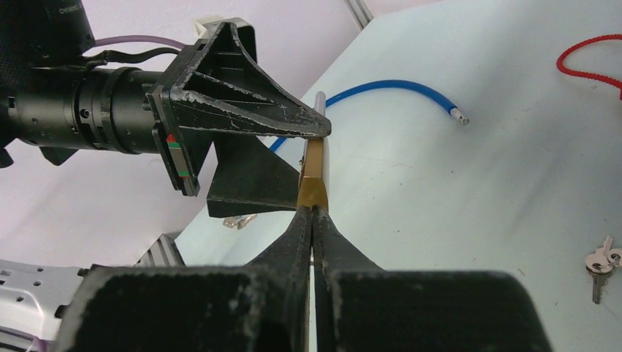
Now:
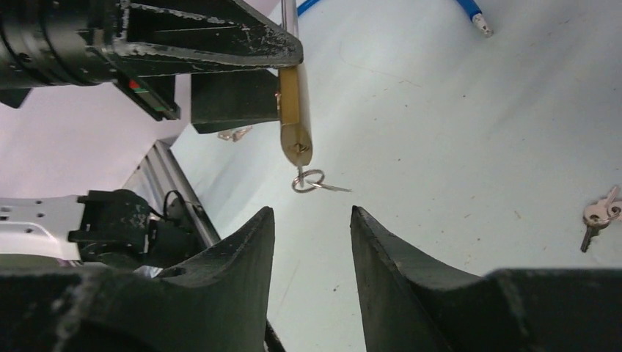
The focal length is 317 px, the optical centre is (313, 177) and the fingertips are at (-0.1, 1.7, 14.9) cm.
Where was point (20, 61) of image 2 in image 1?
[79, 116]
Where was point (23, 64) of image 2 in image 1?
[81, 120]
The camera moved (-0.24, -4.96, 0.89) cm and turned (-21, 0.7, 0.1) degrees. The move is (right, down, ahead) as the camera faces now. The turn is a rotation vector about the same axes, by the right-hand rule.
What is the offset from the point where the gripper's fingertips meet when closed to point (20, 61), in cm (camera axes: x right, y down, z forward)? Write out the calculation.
Same point in image 1: (79, 116)
Lens distortion: small
With the camera's turn undone = (79, 116) rotated by (21, -0.7, -0.1) degrees = (35, -21)
Shift in y = -21 - 61 = -82 px
Pixels from centre = -21 - 177 = -198 px
Depth = (focal length · move down - pixels from centre · move ahead) / shift = (317 · (-4.96) - (-198) · 0.89) / (-82) = (-1572.32 - (-176.22)) / (-82) = -1396.1 / (-82) = 17.0 cm
Right of the camera ≈ -15.9 cm
Down from the camera ≈ -6.3 cm
From the fingertips = (right, down, depth) - fingertips = (-15.9, -6.3, 17.0) - (-0.1, 1.7, 14.9) = (-15.8, -8.0, 2.1) cm
Between the fingers? no
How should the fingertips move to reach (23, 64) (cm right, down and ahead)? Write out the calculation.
Same point in image 1: (81, 120)
Lens distortion: small
With the camera's turn undone = (81, 120) rotated by (21, -0.7, -0.1) degrees = (39, -16)
Shift in y = -16 - 64 = -80 px
Pixels from centre = -16 - 177 = -193 px
Depth = (focal length · move down - pixels from centre · move ahead) / shift = (317 · (-4.96) - (-193) · 0.89) / (-80) = (-1572.32 - (-171.77)) / (-80) = -1400.55 / (-80) = 17.5 cm
Right of the camera ≈ -16.2 cm
Down from the camera ≈ -6.3 cm
From the fingertips = (right, down, depth) - fingertips = (-16.2, -6.3, 17.5) - (-0.1, 1.7, 14.9) = (-16.1, -8.0, 2.6) cm
Between the fingers? no
